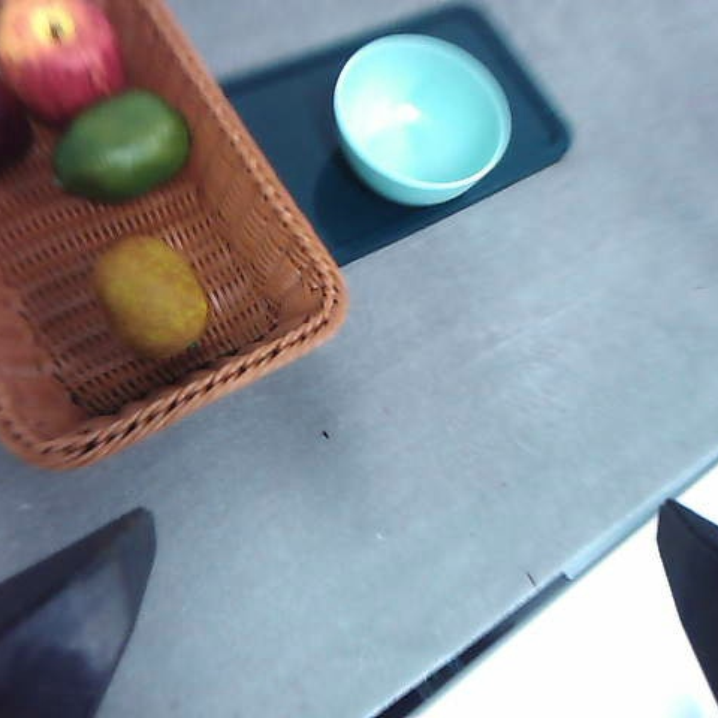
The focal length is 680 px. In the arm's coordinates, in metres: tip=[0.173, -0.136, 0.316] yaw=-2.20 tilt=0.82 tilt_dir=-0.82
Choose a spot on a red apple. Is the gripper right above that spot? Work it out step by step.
Red apple: pixel (57, 53)
Where the gripper would land: (310, 630)
Offset right in the picture ≈ -0.167 m
Offset up in the picture ≈ 0.304 m
Picture right, in the arm's axes = (cos(yaw), sin(yaw)) = (cos(-2.20), sin(-2.20)) = (-0.589, -0.808)
Picture up, in the arm's axes = (-sin(yaw), cos(yaw)) = (0.808, -0.589)
Move = offset right × picture right + offset up × picture up = -0.167 × (-0.589, -0.808) + 0.304 × (0.808, -0.589) = (0.344, -0.044) m
Goal = tip + move = (0.173, -0.136) + (0.344, -0.044) = (0.517, -0.180) m
Distance to move = √(0.344² + (-0.044)²) = 0.347 m
Lined up (within 0.02 m)? 0.347 ≥ 0.02, so no
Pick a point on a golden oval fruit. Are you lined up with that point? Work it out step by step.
Golden oval fruit: pixel (151, 295)
Where the gripper would land: (310, 630)
Offset right in the picture ≈ -0.101 m
Offset up in the picture ≈ 0.169 m
Picture right, in the arm's axes = (cos(yaw), sin(yaw)) = (cos(-2.20), sin(-2.20)) = (-0.589, -0.808)
Picture up, in the arm's axes = (-sin(yaw), cos(yaw)) = (0.808, -0.589)
Move = offset right × picture right + offset up × picture up = -0.101 × (-0.589, -0.808) + 0.169 × (0.808, -0.589) = (0.196, -0.018) m
Goal = tip + move = (0.173, -0.136) + (0.196, -0.018) = (0.369, -0.154) m
Distance to move = √(0.196² + (-0.018)²) = 0.197 m
Lined up (within 0.02 m)? 0.197 ≥ 0.02, so no
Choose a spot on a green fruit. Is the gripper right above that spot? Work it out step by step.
Green fruit: pixel (123, 145)
Where the gripper would land: (310, 630)
Offset right in the picture ≈ -0.128 m
Offset up in the picture ≈ 0.263 m
Picture right, in the arm's axes = (cos(yaw), sin(yaw)) = (cos(-2.20), sin(-2.20)) = (-0.589, -0.808)
Picture up, in the arm's axes = (-sin(yaw), cos(yaw)) = (0.808, -0.589)
Move = offset right × picture right + offset up × picture up = -0.128 × (-0.589, -0.808) + 0.263 × (0.808, -0.589) = (0.288, -0.051) m
Goal = tip + move = (0.173, -0.136) + (0.288, -0.051) = (0.461, -0.187) m
Distance to move = √(0.288² + (-0.051)²) = 0.292 m
Lined up (within 0.02 m)? 0.292 ≥ 0.02, so no
